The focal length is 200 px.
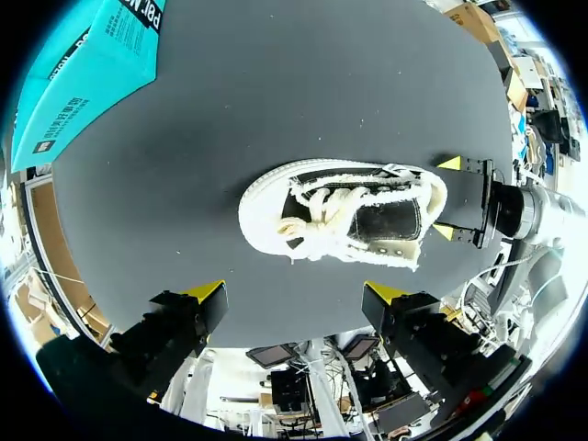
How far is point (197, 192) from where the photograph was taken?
0.215 m

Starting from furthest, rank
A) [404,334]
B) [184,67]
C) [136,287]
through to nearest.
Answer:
[136,287]
[184,67]
[404,334]

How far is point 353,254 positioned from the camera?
16.3 cm

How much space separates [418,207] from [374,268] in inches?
6.22

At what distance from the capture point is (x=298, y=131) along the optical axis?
0.209 metres

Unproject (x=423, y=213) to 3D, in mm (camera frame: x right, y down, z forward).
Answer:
(117, -2, 152)

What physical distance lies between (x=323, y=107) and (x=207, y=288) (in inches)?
8.49

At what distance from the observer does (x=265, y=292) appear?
0.884 ft

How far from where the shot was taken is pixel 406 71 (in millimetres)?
193

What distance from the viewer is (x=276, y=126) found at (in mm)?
204

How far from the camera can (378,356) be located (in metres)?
1.402

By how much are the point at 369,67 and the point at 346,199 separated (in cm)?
19.7

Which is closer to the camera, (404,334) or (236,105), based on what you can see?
(404,334)

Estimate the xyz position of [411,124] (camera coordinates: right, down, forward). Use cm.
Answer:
(16.4, -12.9, 21.9)

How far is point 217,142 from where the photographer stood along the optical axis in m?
0.201

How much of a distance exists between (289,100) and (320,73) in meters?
0.054

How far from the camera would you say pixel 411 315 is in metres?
0.061

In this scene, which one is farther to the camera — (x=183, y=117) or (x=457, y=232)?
(x=457, y=232)

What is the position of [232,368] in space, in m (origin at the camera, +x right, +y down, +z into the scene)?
(-0.661, 1.614, 1.487)

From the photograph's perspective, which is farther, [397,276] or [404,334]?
[397,276]

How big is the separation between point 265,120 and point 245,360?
2.020 m

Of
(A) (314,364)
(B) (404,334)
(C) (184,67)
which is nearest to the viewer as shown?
(B) (404,334)

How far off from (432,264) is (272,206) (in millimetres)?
328
